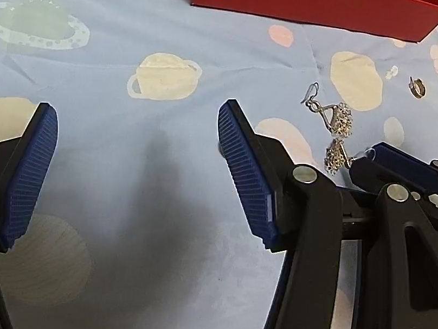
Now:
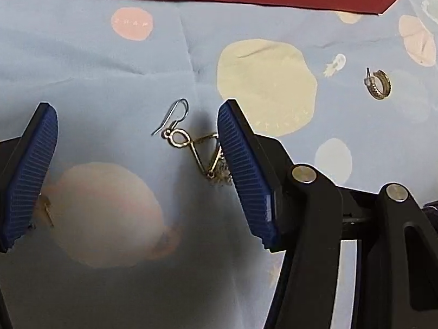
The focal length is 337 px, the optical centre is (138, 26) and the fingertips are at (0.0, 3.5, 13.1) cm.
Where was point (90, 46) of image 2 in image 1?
[262, 47]
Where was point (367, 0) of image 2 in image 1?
[410, 32]
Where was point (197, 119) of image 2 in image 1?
[322, 96]
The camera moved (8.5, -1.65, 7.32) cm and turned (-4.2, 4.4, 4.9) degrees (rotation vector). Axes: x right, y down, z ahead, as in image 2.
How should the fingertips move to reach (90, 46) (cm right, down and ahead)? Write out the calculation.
In image 1: (262, 47)
Lens distortion: small
With the camera's turn undone = (262, 47) rotated by (4.2, -4.4, -4.9) degrees = (234, 13)
Parallax in x = 234 - 90 = 144 px
Pixels from centre = 234 - 138 = 96 px
Depth = (focal length * move right - pixels from centre * move ahead) / parallax = (337 * 8.5 - 96 * 7.32) / 144 = (2864.5 - 702.72) / 144 = 2161.78 / 144 = 15.0 cm
Right of the camera = (x - centre x) * depth / focal length = (90 - 138) * 15.0 / 337 = -2.1 cm
Down from the camera = (y - centre y) * depth / focal length = (46 - 26) * 15.0 / 337 = 0.9 cm
Offset = (right, down, depth) - fingertips = (-2.1, 0.9, 15.0) - (0.0, 3.5, 13.1) = (-2.1, -2.6, 1.9) cm
Between the fingers? no
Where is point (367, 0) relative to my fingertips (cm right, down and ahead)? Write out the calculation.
In image 1: (410, 32)
Lens distortion: too large to triangulate
Depth by eye: about 17.1 cm
Right of the camera: about 14.0 cm
Down from the camera: about -1.5 cm
Offset = (right, down, depth) - fingertips = (14.0, -1.5, 17.1) - (0.0, 3.5, 13.1) = (14.0, -5.0, 4.0) cm
Between the fingers? no
